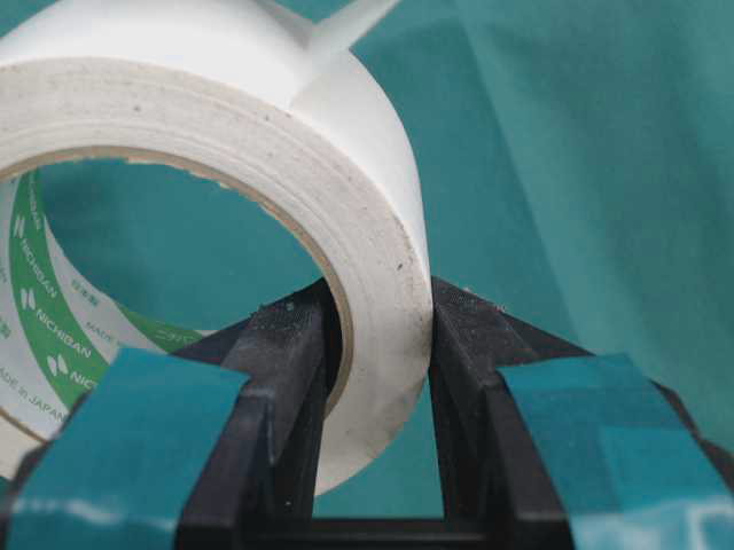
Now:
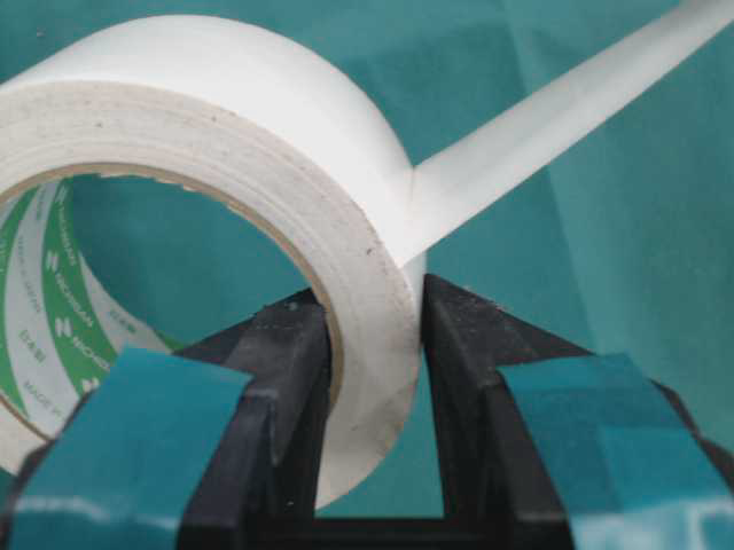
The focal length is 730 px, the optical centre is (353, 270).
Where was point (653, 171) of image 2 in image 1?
[616, 156]
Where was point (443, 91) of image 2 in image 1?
[403, 93]
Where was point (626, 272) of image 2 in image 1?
[598, 257]
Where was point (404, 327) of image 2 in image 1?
moved
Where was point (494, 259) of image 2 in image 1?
[467, 255]
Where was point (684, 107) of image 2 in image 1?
[642, 90]
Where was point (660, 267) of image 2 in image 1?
[631, 250]
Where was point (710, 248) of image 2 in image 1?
[679, 227]
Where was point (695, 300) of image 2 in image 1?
[669, 281]
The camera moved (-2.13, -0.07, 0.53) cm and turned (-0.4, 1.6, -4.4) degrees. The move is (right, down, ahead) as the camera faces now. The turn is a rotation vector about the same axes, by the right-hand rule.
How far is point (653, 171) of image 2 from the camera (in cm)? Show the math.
Match in image 1: (616, 156)
Lens distortion: small
Without the rotation = (616, 156) rotated by (0.4, -1.6, 4.4) degrees = (602, 171)
Disparity in x = 602 - 653 = -51 px
Pixels from centre = 602 - 353 = 249 px
Depth = (focal length * move right - pixels from centre * move ahead) / disparity = (730 * (-2.13) - 249 * 0.53) / (-51) = (-1554.9 - 131.97) / (-51) = -1686.87 / (-51) = 33.1 cm
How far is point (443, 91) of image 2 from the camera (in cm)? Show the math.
Match in image 1: (403, 93)
Lens distortion: small
Without the rotation = (403, 93) rotated by (0.4, -1.6, 4.4) degrees = (396, 91)
Disparity in x = 396 - 443 = -47 px
Pixels from centre = 396 - 353 = 43 px
Depth = (focal length * move right - pixels from centre * move ahead) / disparity = (730 * (-2.13) - 43 * 0.53) / (-47) = (-1554.9 - 22.79) / (-47) = -1577.69 / (-47) = 33.6 cm
